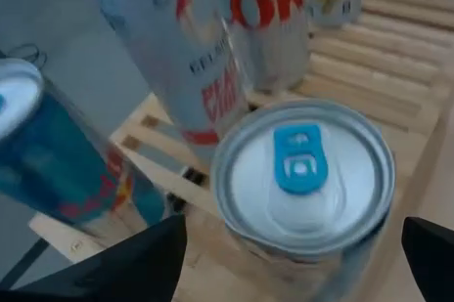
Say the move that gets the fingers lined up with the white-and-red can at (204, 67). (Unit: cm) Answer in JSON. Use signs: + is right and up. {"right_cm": -5.0, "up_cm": 5.3}
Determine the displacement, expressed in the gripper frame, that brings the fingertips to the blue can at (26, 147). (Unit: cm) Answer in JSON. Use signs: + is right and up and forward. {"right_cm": -10.9, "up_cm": 2.4, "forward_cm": 2.6}
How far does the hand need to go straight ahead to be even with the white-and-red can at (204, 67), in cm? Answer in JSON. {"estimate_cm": 9.2}
